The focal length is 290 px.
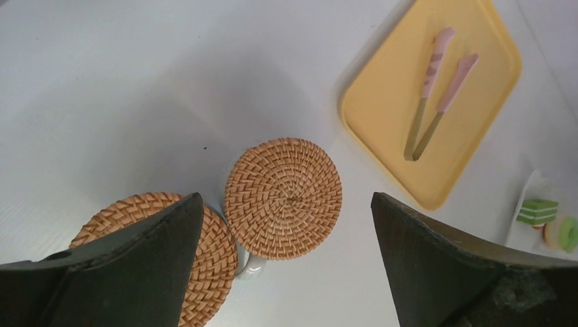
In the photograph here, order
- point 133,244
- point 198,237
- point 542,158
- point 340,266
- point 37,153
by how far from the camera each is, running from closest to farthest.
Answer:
point 133,244 → point 198,237 → point 37,153 → point 340,266 → point 542,158

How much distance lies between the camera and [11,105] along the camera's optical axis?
229 millimetres

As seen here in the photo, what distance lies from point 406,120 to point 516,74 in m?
0.24

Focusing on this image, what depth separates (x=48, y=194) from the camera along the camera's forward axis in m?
0.24

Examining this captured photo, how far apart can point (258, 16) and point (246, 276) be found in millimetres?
255

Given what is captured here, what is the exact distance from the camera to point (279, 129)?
12.68 inches

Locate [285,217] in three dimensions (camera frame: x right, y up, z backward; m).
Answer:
(-0.004, -0.042, -0.231)

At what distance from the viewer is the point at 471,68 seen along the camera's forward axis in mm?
401

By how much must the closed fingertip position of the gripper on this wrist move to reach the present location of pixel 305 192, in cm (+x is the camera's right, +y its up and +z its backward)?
(1.4, -0.5, -8.6)

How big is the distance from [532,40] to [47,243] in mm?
718

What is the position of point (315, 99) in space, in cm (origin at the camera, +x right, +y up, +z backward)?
(2.9, 7.5, -33.7)

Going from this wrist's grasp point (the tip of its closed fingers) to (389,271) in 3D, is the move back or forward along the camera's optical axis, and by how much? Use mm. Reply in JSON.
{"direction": "back", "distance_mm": 24}

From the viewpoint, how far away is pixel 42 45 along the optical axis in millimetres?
235

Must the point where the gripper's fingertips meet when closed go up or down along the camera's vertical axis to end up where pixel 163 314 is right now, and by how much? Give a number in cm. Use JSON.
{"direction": "down", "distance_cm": 3.5}

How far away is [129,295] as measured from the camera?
8.1cm

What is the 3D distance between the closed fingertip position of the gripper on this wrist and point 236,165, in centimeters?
7.5

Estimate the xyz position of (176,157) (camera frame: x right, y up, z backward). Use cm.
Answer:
(-11.0, 0.7, -28.1)

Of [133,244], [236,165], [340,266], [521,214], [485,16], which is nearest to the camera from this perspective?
[133,244]

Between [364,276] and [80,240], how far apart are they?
32.2cm

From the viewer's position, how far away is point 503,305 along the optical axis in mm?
60

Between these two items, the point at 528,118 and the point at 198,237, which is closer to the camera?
the point at 198,237

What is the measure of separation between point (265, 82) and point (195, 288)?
20.9cm

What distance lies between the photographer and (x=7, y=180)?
231 millimetres

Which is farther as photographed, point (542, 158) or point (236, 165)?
point (542, 158)

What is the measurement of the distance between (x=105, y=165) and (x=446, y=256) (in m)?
0.27

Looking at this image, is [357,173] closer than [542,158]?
Yes

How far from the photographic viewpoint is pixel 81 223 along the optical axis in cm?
25.3
